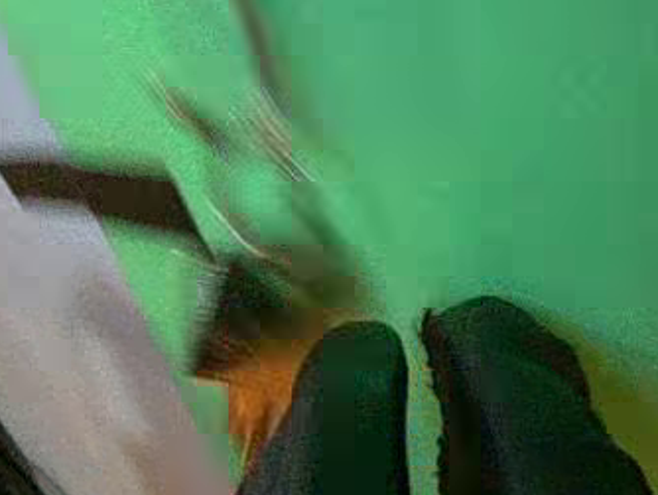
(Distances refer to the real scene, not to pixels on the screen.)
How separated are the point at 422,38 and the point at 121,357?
0.19 meters

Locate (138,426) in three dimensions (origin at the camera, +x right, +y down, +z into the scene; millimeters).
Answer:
(-71, 67, 300)

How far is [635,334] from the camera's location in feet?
0.27

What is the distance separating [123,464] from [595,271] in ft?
1.10

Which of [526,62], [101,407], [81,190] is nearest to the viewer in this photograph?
[526,62]

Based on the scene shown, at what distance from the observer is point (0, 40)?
17.6cm

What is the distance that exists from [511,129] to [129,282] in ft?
0.47

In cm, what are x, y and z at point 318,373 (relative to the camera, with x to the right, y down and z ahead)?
(-0.1, 1.3, 8.3)

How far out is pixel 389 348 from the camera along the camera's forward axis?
8.9cm

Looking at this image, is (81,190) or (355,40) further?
(81,190)

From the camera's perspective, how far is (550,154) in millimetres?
78

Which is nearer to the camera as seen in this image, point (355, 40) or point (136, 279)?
point (355, 40)

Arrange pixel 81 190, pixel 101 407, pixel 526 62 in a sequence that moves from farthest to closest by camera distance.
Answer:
pixel 101 407, pixel 81 190, pixel 526 62

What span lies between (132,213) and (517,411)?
118mm

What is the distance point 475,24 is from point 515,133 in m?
0.01

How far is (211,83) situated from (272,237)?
0.083ft

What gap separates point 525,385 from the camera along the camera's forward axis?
0.247ft

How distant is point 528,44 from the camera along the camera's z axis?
0.07 m

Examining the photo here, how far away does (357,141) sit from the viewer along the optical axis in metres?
0.10

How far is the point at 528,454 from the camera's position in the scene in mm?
66

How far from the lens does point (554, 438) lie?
0.221 feet

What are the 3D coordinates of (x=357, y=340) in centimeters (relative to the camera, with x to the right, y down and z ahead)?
(0.3, 1.1, 9.2)
